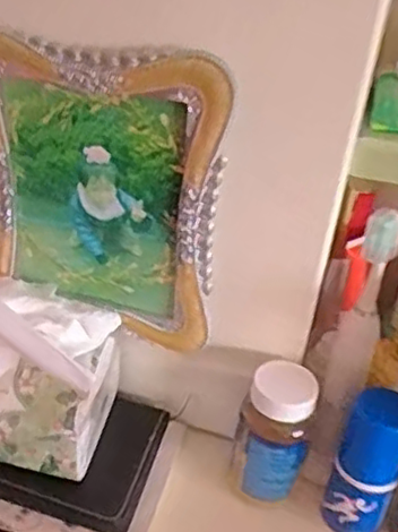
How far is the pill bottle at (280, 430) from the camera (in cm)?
46.0
